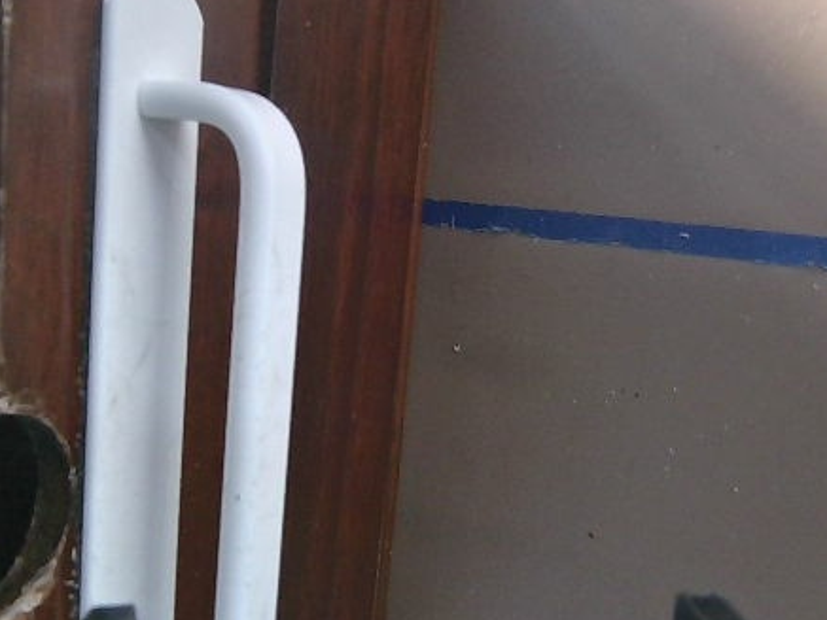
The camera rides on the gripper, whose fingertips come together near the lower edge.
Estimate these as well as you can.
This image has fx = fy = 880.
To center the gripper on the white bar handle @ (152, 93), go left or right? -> Left
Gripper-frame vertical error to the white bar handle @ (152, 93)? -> Up 9.6 cm
